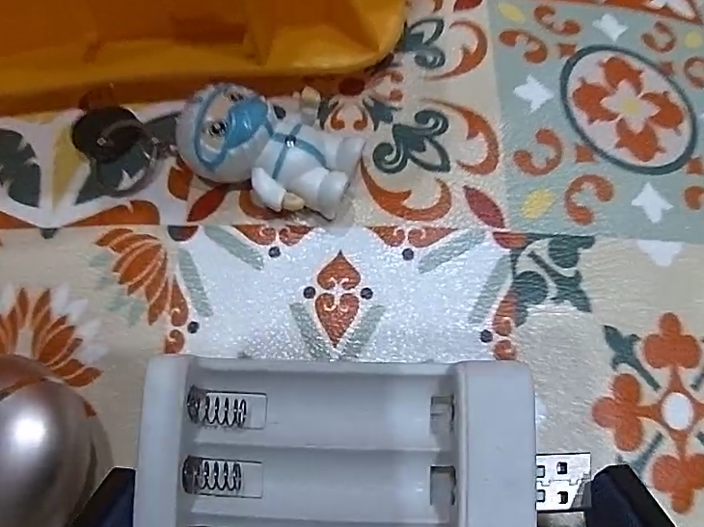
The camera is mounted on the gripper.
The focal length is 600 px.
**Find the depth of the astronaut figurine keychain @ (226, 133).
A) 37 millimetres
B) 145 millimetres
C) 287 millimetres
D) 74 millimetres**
B)

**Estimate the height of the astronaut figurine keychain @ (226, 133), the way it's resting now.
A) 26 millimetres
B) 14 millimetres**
A)

